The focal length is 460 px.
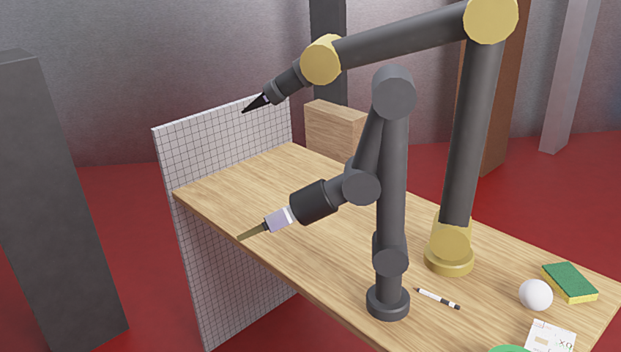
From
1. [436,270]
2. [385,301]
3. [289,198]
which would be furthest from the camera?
[436,270]

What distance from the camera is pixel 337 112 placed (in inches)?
99.47

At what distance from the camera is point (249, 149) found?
5.616 feet

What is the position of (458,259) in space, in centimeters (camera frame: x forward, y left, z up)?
(108.5, -34.6, -19.7)

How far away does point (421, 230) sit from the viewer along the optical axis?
1.28m

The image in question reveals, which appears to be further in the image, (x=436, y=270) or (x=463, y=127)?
(x=436, y=270)

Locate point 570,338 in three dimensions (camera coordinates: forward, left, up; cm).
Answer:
(90.3, -50.7, -31.7)

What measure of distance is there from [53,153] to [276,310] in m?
1.13

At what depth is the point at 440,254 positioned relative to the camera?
1.09m

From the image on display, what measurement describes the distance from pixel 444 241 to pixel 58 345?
1.61 metres

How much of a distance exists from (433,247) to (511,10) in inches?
21.34

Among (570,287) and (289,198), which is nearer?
(289,198)

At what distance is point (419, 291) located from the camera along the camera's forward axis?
1064mm

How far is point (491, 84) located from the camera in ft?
2.94

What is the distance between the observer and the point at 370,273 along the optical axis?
1138 mm

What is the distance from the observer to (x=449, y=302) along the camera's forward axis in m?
1.02

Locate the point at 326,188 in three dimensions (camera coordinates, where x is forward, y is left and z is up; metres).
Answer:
(0.903, -0.031, -0.024)

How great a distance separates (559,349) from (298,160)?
3.387 ft

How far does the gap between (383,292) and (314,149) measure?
1819 millimetres

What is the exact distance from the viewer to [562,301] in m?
1.02

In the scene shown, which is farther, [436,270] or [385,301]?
[436,270]

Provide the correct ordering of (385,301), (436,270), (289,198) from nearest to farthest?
(289,198), (385,301), (436,270)

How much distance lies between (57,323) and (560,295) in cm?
176.0
